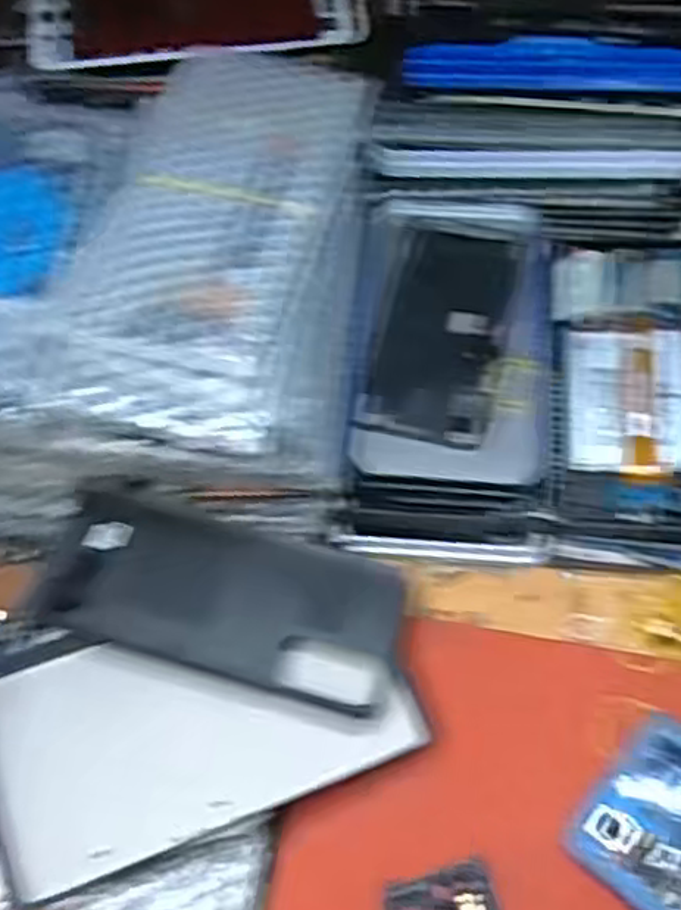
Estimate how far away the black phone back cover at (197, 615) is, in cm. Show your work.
Edges: (52, 553), (404, 652)
Physical size ~ 15.8 cm
Size in the image = sqrt((404 - 52)**2 + (652 - 553)**2) = 366 px
Focal length ~ 960 px
Depth = focal length * physical size / size in the image = 960 * 15.8 / 366 = 41.4 cm
